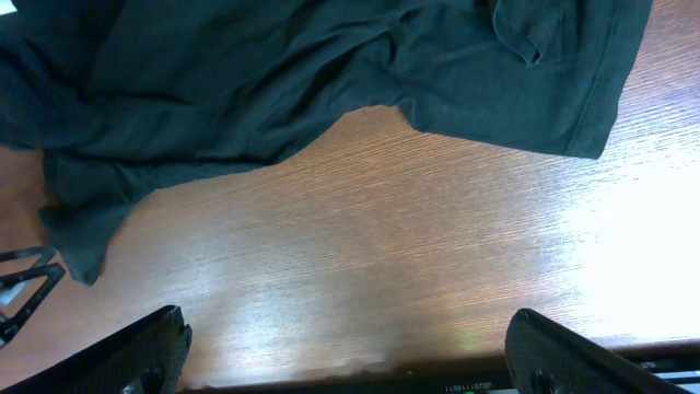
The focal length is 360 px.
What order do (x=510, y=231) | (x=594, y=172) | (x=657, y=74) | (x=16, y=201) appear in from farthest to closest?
(x=16, y=201) → (x=510, y=231) → (x=594, y=172) → (x=657, y=74)

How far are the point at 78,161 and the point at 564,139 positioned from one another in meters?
0.453

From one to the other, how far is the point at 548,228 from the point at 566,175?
0.046 m

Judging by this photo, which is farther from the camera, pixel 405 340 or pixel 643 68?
pixel 405 340

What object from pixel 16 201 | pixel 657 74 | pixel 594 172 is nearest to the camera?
pixel 657 74

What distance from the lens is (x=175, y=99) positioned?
323 mm

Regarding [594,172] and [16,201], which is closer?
[594,172]

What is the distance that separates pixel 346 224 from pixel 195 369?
31.9 cm

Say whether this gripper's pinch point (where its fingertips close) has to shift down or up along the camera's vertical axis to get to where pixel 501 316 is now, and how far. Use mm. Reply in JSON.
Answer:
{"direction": "down", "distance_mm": 78}

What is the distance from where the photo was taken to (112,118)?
0.346m

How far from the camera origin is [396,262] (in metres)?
0.337

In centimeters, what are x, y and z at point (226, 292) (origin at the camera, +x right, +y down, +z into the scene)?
(-13.8, 11.1, 40.7)

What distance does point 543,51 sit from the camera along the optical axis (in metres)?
0.233

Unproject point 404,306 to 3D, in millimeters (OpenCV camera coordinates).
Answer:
(57, 111, 353)

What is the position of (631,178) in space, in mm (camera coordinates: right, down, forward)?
(213, -13, 262)

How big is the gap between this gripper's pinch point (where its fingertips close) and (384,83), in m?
0.212

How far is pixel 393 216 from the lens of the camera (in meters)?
0.321

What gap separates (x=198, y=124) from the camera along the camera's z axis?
12.76 inches

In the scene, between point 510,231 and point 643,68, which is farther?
point 510,231

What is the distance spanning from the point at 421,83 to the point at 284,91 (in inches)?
4.27

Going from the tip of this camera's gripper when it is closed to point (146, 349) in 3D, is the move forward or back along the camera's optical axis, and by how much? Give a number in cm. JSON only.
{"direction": "back", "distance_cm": 1.9}

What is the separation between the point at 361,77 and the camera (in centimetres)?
26.8

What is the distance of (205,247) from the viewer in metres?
0.391

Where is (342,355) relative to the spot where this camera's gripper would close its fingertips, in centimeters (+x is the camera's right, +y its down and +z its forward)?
(-0.4, 14.4, 30.2)

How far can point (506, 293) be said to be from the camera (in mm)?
321

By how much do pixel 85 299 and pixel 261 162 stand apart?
359 mm

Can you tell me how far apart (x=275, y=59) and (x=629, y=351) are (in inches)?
15.55
